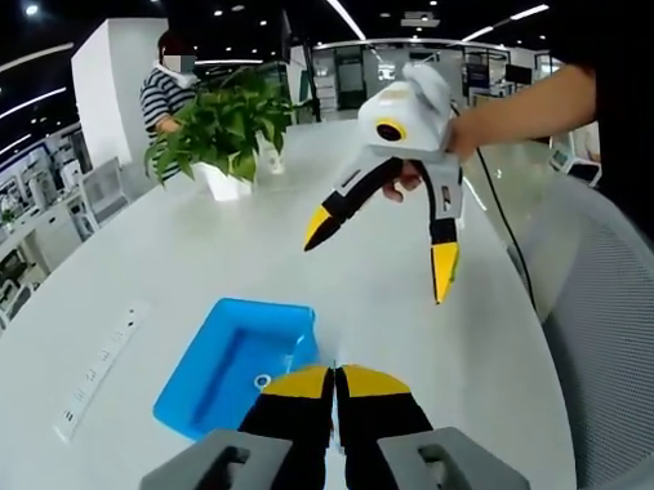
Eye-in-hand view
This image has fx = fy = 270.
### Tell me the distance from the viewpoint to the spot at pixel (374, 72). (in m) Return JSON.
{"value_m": 5.182}

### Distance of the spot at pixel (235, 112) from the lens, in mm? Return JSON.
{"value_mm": 518}

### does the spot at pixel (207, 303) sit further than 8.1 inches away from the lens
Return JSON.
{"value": true}

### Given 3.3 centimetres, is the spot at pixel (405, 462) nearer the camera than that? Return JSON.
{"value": false}

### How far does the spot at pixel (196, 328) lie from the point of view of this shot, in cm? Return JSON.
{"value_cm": 33.5}

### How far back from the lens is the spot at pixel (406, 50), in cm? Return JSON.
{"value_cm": 469.1}

